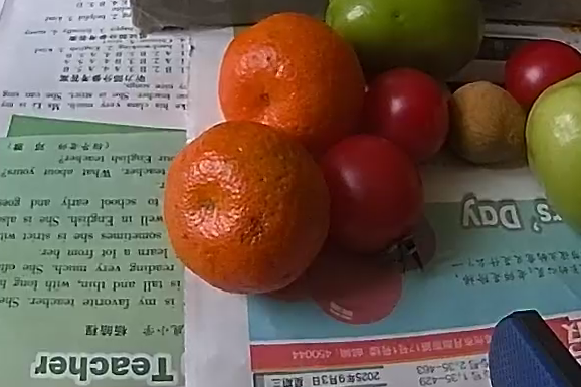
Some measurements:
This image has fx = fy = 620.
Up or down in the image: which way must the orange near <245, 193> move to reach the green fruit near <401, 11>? Up.
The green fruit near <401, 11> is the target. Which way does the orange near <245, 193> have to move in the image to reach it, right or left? Right.
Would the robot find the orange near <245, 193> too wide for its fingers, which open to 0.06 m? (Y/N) N.
